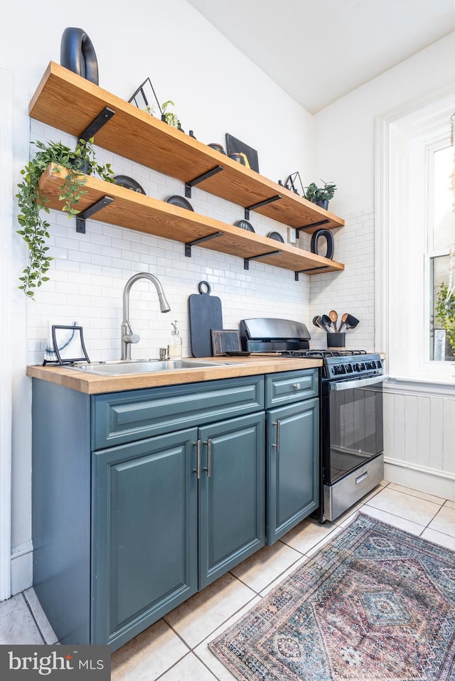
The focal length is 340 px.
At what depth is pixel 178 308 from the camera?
2.13 m

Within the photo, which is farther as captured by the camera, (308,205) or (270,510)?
(308,205)

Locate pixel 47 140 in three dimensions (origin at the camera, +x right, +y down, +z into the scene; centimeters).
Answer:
(-83, -92, 156)

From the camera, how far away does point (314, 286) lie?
323 centimetres

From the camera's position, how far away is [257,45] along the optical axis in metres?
2.49

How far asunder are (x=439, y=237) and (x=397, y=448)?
1665mm

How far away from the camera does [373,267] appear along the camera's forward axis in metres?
2.79

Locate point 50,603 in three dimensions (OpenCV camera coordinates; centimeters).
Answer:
(-67, 100, 129)

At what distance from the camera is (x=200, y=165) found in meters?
1.97

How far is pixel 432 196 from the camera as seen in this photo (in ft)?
8.76

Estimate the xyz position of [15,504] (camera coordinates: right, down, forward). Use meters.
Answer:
(-0.93, 0.72, 1.49)

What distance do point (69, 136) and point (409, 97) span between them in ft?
8.23

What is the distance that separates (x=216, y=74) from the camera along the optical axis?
7.76 ft

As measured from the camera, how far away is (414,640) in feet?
4.05

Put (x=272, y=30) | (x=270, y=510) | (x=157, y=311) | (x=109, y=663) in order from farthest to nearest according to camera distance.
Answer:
(x=272, y=30), (x=157, y=311), (x=270, y=510), (x=109, y=663)

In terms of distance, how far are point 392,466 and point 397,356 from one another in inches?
33.4

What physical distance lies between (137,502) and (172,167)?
177cm

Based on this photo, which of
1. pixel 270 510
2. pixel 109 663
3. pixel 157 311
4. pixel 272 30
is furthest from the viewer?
pixel 272 30

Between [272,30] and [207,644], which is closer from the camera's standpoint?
[207,644]

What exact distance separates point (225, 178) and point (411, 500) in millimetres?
2470

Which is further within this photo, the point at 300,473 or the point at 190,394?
the point at 300,473

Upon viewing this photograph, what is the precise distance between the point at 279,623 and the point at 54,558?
88 centimetres

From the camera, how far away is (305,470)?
1860mm
